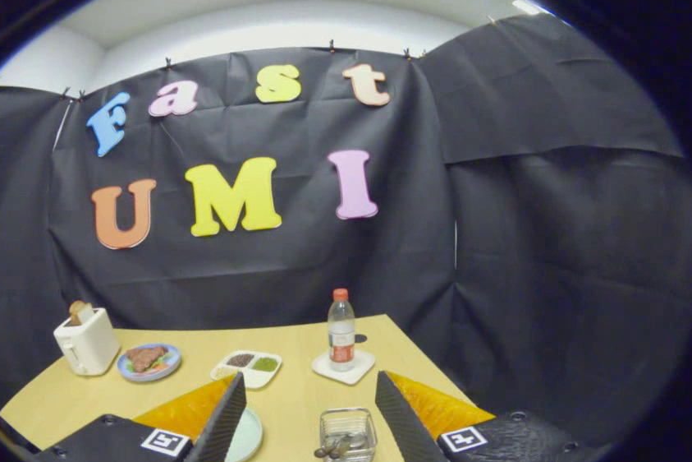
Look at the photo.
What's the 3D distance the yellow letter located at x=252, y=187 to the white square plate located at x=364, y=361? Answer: ~76.7 cm
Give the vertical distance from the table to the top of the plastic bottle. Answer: It reaches 21.8 cm.
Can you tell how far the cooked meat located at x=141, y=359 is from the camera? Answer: I'd estimate 56.2 cm.
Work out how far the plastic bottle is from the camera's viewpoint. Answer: About 55.6 cm from the camera.
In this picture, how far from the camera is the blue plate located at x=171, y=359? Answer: Looks like 61.0 cm.
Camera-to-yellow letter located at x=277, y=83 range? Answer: Depth: 83.5 cm.
